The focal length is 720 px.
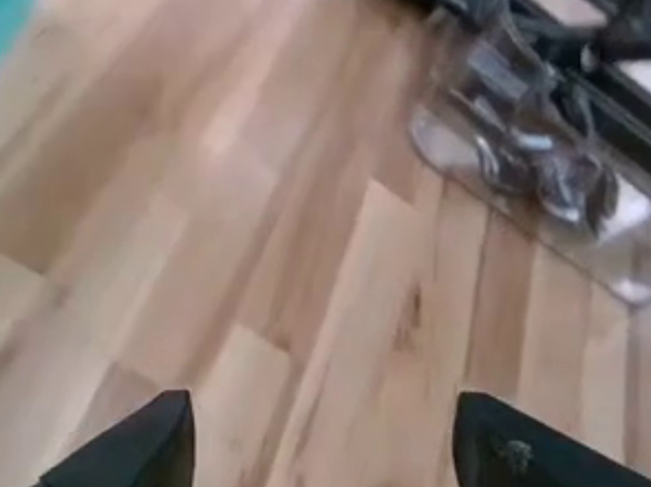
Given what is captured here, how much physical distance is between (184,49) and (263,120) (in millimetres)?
62

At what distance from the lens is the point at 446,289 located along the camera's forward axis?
444 mm

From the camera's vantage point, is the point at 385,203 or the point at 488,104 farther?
the point at 488,104

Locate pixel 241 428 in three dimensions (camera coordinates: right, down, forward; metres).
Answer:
(-0.040, 0.087, 0.327)

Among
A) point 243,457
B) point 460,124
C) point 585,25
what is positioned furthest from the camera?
point 585,25

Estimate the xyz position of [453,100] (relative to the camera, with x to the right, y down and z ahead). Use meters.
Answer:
(0.091, -0.102, 0.535)

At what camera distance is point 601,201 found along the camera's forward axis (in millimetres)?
553

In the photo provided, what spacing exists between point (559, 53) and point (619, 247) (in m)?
0.163

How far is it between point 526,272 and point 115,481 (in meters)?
0.451

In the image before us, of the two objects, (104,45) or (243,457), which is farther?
(104,45)

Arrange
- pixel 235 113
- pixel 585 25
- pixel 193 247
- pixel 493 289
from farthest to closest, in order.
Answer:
pixel 585 25, pixel 493 289, pixel 235 113, pixel 193 247

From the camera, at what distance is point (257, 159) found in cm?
41.4

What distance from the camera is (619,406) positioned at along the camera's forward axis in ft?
1.564

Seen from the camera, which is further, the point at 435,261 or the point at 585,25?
the point at 585,25

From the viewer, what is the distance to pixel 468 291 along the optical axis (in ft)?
1.489

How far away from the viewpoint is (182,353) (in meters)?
0.329

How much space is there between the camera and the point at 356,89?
0.491 meters

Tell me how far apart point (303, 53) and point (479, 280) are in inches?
7.35

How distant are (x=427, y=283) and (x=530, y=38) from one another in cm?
26.3

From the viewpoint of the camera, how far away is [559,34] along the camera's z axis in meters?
0.598

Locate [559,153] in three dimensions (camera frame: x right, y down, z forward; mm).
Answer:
(172, -66, 555)

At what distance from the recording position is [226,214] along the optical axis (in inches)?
15.08

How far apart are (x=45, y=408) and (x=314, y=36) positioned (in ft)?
1.034
